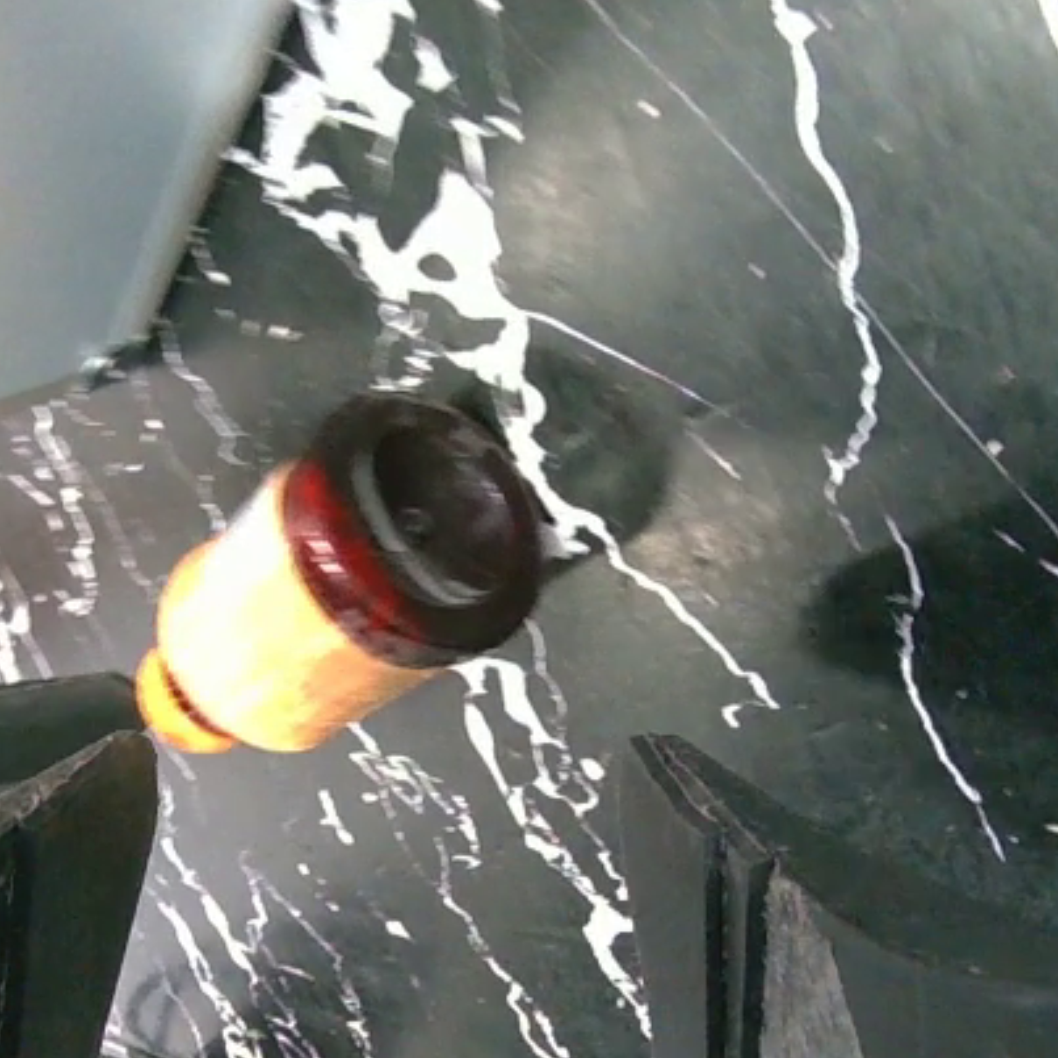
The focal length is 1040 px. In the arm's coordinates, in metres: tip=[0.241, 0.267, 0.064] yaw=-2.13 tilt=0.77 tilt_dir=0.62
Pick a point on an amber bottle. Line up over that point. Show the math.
Amber bottle: pixel (379, 560)
Spot straight below the gripper: (580, 612)
Offset right in the picture ≈ -0.012 m
Offset up in the picture ≈ 0.022 m
Picture right, in the arm's axes = (cos(yaw), sin(yaw)) = (cos(-2.13), sin(-2.13)) = (-0.531, -0.848)
Picture up, in the arm's axes = (-sin(yaw), cos(yaw)) = (0.848, -0.531)
Move = offset right · picture right + offset up · picture up = -0.012 · (-0.531, -0.848) + 0.022 · (0.848, -0.531) = (0.025, -0.002) m
New position = tip + move = (0.241, 0.267) + (0.025, -0.002) = (0.266, 0.265) m
Length of the move = √(0.025² + (-0.002)²) = 0.025 m
Lined up before the move (within 0.02 m)? 0.025 ≥ 0.02, so no
